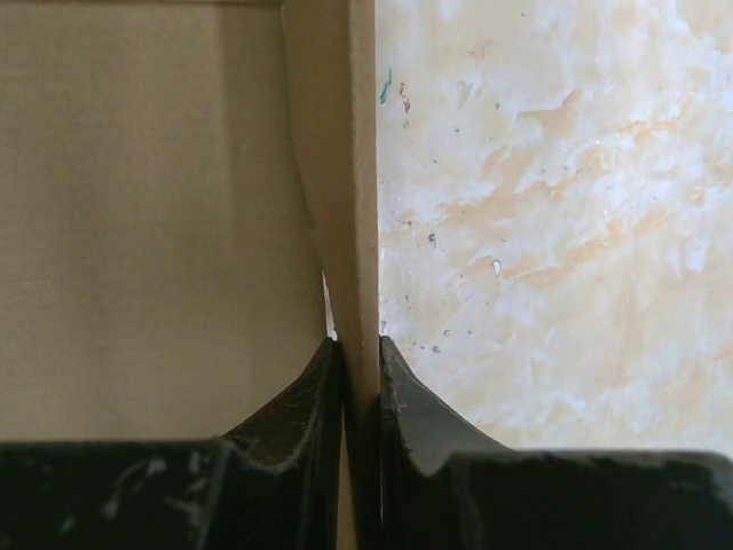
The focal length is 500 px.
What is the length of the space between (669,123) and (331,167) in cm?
14.7

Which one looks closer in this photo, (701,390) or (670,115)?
(670,115)

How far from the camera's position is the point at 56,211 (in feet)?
0.451

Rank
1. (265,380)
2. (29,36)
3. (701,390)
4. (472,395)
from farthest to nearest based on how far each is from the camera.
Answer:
(701,390), (472,395), (265,380), (29,36)

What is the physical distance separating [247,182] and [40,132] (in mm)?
55

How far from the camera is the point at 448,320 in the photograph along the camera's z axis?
188 millimetres

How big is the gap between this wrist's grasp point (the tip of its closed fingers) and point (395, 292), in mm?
36

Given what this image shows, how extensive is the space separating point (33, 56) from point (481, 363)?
176 mm

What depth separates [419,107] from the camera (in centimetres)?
16.8

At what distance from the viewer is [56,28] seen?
13.1cm

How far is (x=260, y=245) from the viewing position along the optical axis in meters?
0.157

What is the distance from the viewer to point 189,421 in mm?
162

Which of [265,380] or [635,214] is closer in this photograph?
[265,380]

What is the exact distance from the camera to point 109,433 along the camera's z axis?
15.4cm

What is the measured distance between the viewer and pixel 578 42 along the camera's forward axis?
0.182m

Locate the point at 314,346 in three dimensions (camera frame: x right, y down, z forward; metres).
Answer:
(-0.018, 0.024, 0.170)

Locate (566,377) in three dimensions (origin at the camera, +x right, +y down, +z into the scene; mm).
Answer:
(87, 44, 212)

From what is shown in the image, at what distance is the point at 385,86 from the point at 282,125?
3.7 centimetres

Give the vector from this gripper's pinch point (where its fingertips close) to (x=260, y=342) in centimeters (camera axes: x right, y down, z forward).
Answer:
(-3.4, 0.1, 1.6)

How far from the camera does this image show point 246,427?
0.082 metres

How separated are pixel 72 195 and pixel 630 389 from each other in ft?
0.768

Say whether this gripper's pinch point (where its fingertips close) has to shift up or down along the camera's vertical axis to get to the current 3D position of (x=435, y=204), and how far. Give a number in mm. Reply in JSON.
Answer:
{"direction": "up", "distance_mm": 47}

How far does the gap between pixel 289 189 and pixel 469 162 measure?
0.218 ft

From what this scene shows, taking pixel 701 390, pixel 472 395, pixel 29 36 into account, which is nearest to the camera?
pixel 29 36

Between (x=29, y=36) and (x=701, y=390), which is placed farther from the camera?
(x=701, y=390)

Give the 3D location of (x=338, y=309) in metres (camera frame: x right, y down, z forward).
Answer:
(-0.009, 0.011, 0.159)

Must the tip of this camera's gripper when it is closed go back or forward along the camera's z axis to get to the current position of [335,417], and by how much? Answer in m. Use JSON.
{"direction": "back", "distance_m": 0.062}
